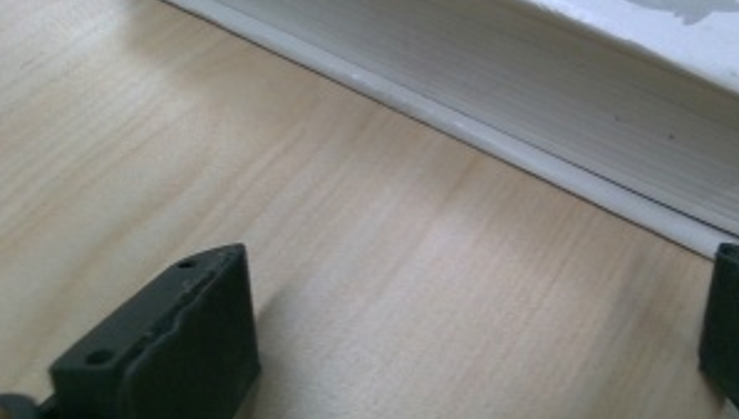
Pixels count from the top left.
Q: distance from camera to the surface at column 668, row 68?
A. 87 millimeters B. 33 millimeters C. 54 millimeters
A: A
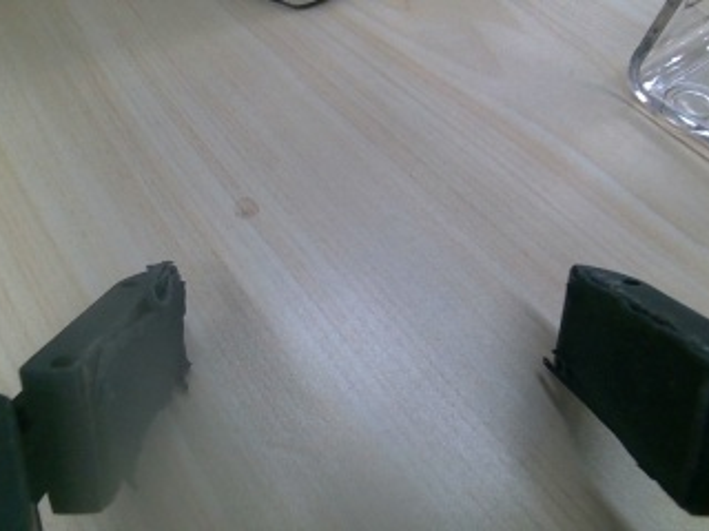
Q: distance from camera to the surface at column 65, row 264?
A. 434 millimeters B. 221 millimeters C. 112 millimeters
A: C
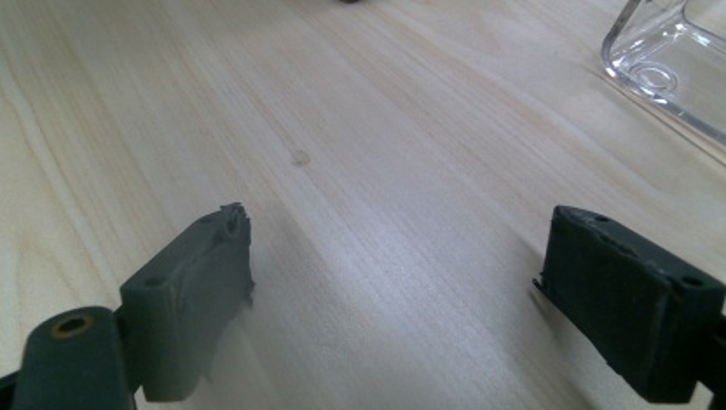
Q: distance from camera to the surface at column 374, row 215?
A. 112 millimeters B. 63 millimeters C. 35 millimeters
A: A
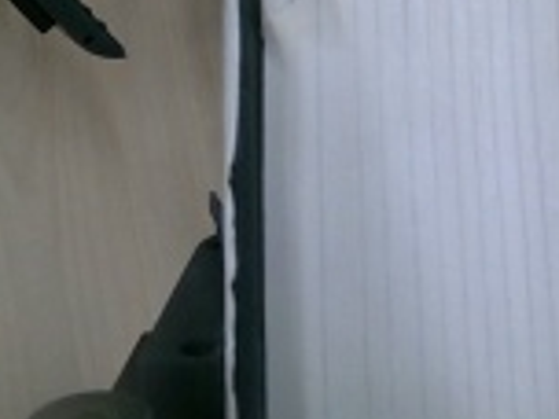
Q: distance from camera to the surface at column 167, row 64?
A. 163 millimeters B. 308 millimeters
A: B
